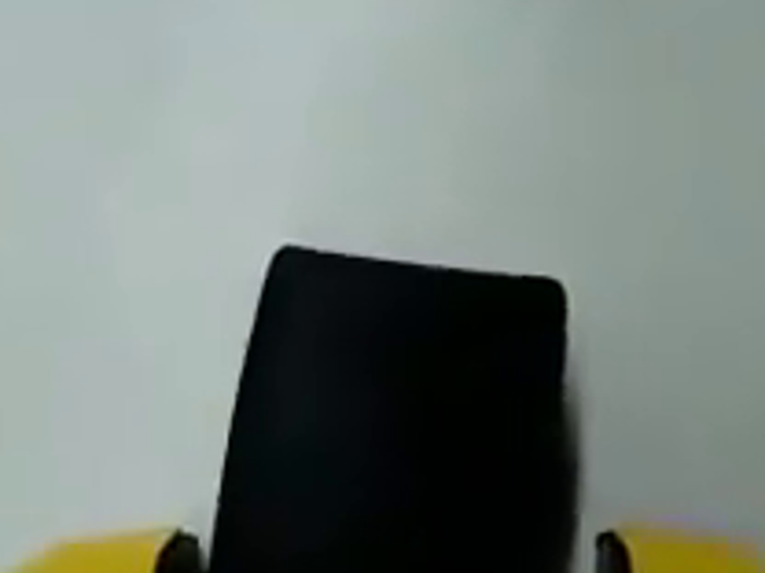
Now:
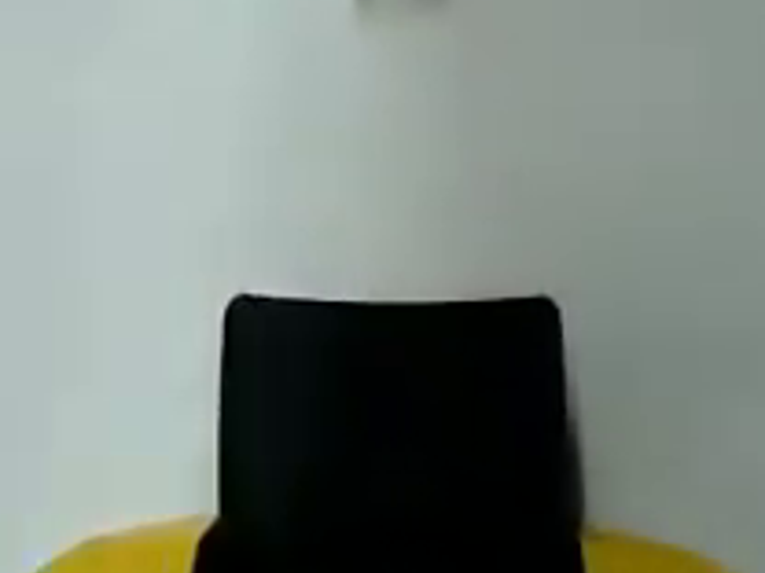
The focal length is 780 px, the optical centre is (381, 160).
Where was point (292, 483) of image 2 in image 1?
[294, 438]
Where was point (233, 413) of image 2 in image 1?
[250, 370]
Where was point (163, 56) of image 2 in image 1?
[240, 97]
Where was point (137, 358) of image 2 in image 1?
[170, 349]
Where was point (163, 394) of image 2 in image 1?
[188, 384]
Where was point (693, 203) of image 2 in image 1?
[716, 275]
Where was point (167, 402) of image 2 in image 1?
[190, 392]
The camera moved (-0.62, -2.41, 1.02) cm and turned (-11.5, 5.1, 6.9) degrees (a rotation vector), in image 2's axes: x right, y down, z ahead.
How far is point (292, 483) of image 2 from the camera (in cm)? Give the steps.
Match in image 1: (294, 438)
Lens distortion: too large to triangulate
Estimated depth ~ 9.9 cm
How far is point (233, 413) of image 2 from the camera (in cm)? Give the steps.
Match in image 1: (250, 370)
Lens distortion: too large to triangulate
Estimated depth ~ 10.4 cm
